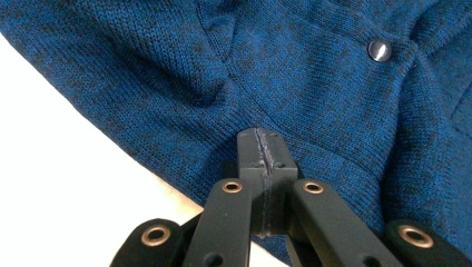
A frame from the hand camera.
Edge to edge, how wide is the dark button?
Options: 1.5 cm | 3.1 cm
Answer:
1.5 cm
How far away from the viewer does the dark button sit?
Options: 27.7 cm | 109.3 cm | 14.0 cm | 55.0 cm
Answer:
14.0 cm
